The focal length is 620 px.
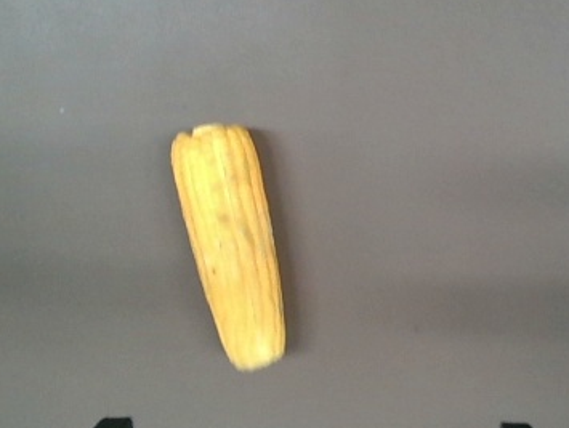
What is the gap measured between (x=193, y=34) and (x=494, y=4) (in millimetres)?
186

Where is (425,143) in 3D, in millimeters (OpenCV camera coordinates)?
(90, -45, 385)

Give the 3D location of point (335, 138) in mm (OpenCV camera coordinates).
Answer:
(33, -48, 395)

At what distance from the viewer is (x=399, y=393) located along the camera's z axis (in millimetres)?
430

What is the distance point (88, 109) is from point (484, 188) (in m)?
0.260

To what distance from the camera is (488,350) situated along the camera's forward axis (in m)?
0.411

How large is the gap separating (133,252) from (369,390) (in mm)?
189

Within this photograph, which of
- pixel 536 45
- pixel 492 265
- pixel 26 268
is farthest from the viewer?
pixel 26 268

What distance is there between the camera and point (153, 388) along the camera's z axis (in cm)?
46.1

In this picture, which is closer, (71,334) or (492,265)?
(492,265)

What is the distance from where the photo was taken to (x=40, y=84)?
0.419 m

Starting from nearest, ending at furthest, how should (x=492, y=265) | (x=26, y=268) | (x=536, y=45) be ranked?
(x=536, y=45)
(x=492, y=265)
(x=26, y=268)

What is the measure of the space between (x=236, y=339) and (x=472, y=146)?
19.0 centimetres

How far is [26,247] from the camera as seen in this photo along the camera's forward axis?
45.0 cm

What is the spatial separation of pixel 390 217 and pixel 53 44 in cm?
24.1

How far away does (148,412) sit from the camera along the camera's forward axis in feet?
1.531

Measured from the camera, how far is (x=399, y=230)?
0.402m

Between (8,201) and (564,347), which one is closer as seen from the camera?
(564,347)

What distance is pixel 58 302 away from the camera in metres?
0.456

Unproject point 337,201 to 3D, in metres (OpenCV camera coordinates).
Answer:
(0.035, -0.008, 0.404)

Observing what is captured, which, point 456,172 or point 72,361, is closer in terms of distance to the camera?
point 456,172

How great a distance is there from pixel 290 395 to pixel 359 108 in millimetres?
208

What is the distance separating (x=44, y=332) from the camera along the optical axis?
46.4 cm
